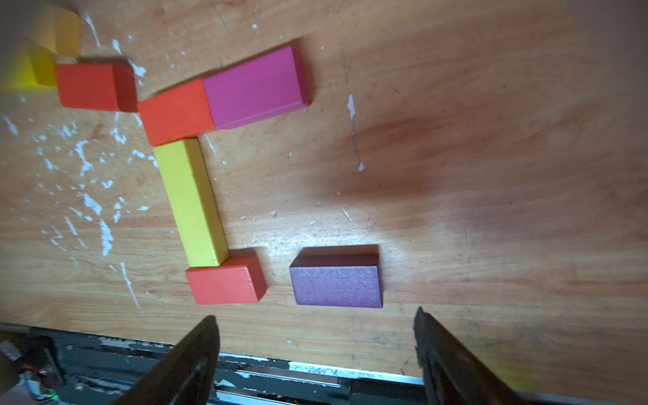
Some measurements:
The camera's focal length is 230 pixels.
Query: Tell me the distance from the viewpoint to the spot at <177, 126>.
Result: 5.9 inches
Query: How far does the camera sit from the spot at <511, 376>?
Result: 5.6 inches
Query: Say how far the spot at <562, 241> is from the spot at <415, 30>.
Result: 5.0 inches
